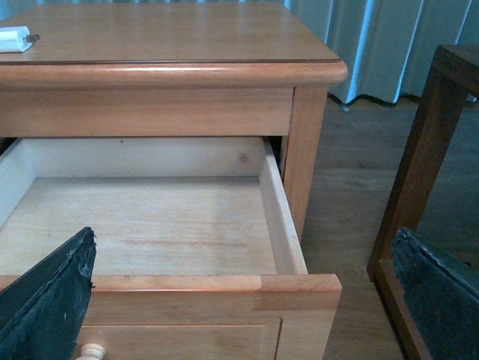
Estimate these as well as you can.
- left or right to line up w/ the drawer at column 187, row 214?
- The drawer at column 187, row 214? left.
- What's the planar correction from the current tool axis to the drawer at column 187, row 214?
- You'd move 35 millimetres to the left and 234 millimetres down.
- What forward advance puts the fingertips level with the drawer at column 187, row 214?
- The drawer at column 187, row 214 is 294 millimetres ahead.
